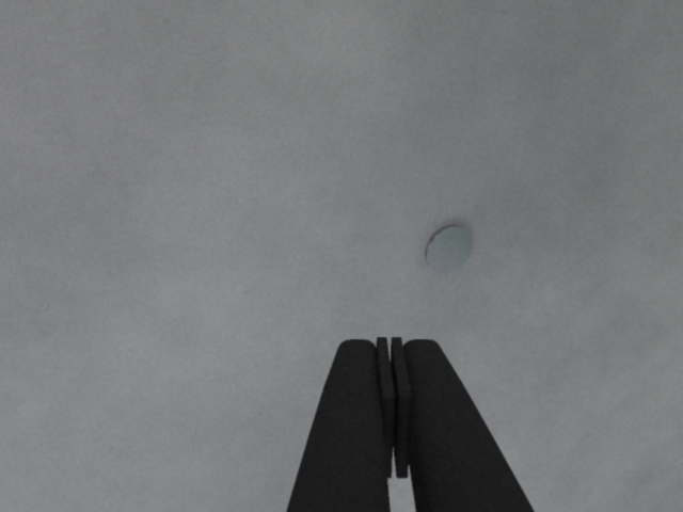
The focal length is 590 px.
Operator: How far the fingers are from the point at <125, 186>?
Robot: approx. 98 millimeters
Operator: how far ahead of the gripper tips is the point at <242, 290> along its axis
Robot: approx. 81 millimeters
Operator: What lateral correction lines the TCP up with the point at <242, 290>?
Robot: 41 millimeters left
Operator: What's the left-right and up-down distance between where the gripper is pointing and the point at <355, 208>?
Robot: 4 millimeters left / 3 millimeters up
